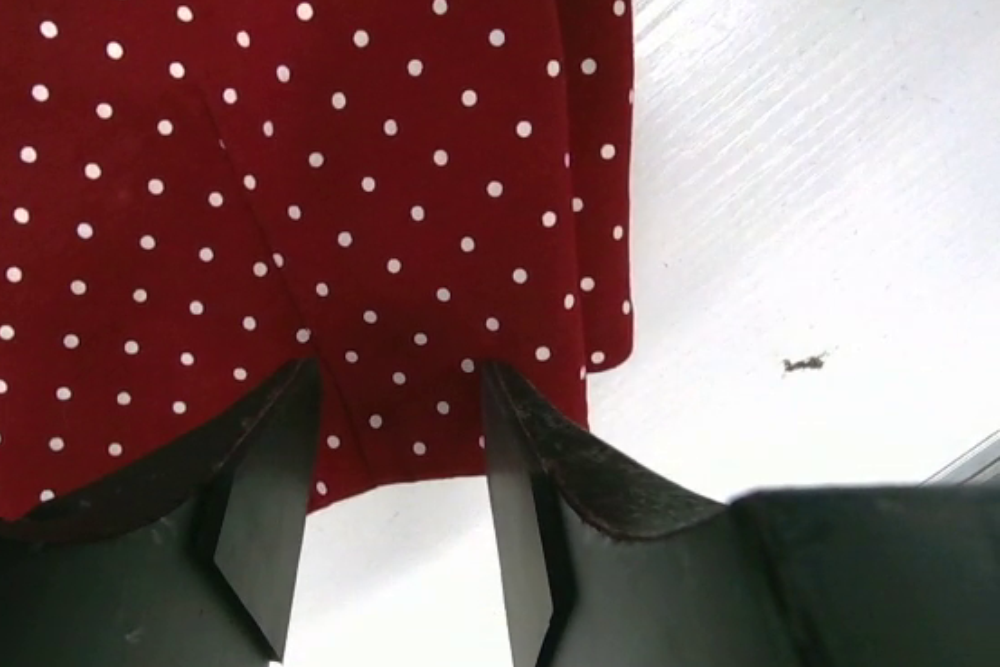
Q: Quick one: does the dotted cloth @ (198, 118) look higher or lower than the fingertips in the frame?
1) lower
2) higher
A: 2
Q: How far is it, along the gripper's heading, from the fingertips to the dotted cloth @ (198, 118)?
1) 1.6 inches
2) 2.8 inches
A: 1
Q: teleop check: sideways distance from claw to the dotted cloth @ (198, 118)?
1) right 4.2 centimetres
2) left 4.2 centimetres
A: 2
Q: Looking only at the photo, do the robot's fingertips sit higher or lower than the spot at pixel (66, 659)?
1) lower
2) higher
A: 2
